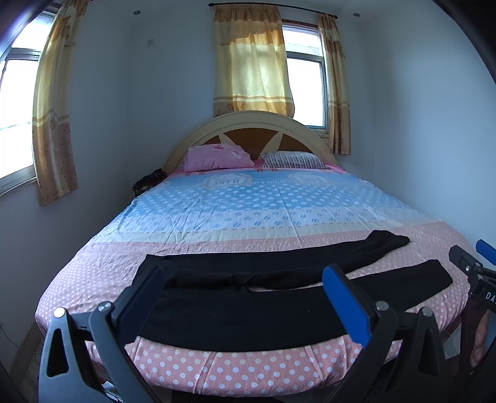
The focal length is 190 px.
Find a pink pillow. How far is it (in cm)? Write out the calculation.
Pixel: (207, 157)
Edge pixels: (183, 159), (249, 154)
Size in the image = sqrt((249 - 183)^2 + (159 - 154)^2) = 66 px
Actual size ≈ 58.8 cm
Distance = focal length * actual size / size in the image = 190 * 58.8 / 66 = 169.3 cm
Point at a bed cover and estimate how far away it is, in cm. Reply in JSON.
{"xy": [226, 210], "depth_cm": 81.1}
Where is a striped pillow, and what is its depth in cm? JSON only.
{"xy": [303, 160], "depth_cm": 166.7}
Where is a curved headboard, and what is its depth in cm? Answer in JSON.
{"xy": [259, 132], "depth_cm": 187.5}
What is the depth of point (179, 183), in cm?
128.3
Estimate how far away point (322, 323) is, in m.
0.29
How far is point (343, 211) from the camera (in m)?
0.76
